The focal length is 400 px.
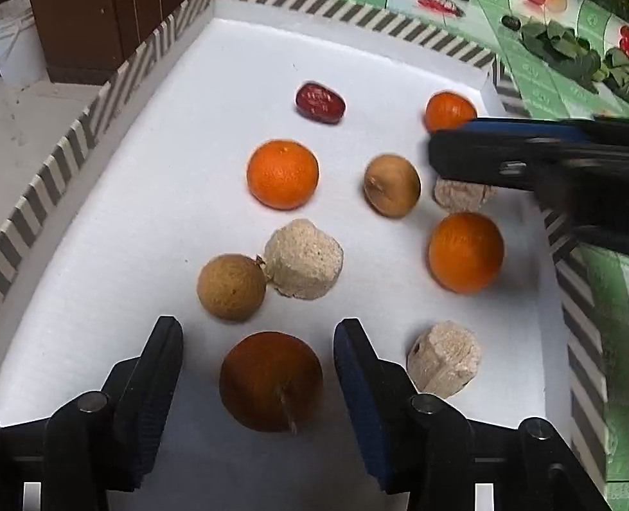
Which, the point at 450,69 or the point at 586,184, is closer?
the point at 586,184

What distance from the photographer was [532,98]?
30.7 cm

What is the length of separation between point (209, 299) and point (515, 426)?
135 millimetres

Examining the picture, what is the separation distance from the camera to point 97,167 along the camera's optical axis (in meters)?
0.154

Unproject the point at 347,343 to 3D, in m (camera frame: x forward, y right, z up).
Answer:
(0.111, 0.010, -0.025)

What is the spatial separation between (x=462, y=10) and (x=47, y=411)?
56.0cm

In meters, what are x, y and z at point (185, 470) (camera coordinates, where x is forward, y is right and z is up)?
(0.111, -0.039, -0.071)

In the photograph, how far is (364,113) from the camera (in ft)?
0.749

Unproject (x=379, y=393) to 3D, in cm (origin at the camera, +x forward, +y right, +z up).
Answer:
(8.9, 1.6, -3.2)

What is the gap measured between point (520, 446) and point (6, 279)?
15.5 centimetres

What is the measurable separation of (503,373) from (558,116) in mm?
274

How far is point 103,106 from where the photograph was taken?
143 millimetres

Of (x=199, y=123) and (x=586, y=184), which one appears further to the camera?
(x=199, y=123)

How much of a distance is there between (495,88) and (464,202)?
134mm

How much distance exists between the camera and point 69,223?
14.1 centimetres

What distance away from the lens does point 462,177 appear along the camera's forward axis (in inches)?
5.09

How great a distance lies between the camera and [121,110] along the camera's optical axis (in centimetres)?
16.2

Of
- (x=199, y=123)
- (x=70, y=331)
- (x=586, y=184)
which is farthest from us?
(x=199, y=123)

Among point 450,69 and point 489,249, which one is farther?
point 450,69

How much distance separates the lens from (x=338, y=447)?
0.126 meters

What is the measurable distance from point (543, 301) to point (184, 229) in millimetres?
173

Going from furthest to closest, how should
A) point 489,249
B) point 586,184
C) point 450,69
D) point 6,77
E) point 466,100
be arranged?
point 6,77, point 450,69, point 466,100, point 489,249, point 586,184

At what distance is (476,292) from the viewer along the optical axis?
173mm
